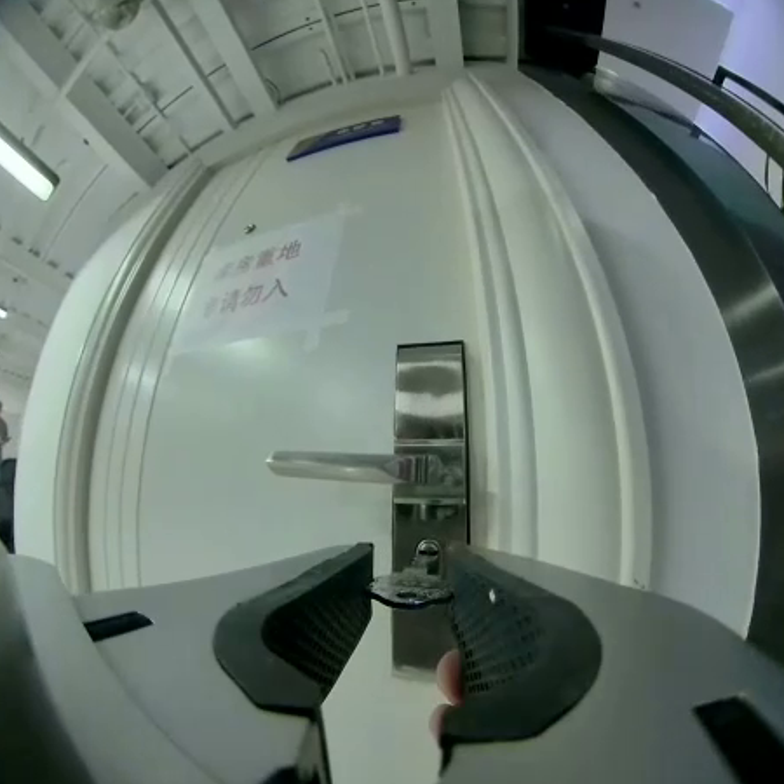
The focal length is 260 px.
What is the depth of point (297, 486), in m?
0.255
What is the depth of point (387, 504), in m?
0.232
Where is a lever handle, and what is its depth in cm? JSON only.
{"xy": [323, 466], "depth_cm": 19.0}
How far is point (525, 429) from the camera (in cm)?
19.1
